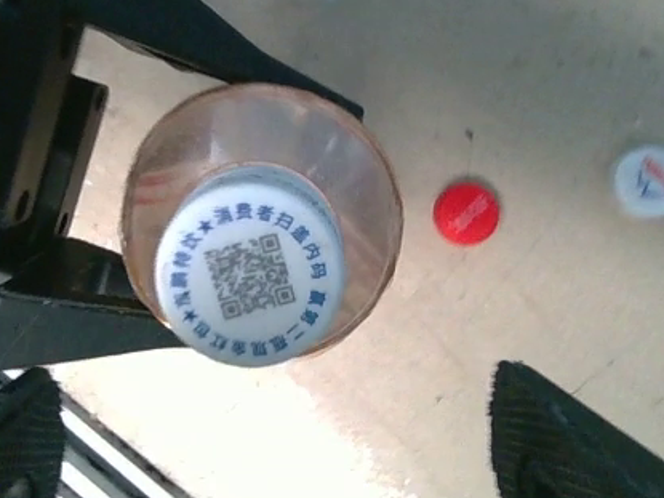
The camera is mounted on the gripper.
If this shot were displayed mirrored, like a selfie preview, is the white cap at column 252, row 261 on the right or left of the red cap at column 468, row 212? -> Right
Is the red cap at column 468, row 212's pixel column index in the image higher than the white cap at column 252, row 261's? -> Yes
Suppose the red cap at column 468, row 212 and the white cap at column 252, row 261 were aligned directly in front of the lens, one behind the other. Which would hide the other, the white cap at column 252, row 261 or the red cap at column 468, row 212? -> The white cap
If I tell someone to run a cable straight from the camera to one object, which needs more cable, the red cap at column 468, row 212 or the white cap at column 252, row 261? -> The red cap
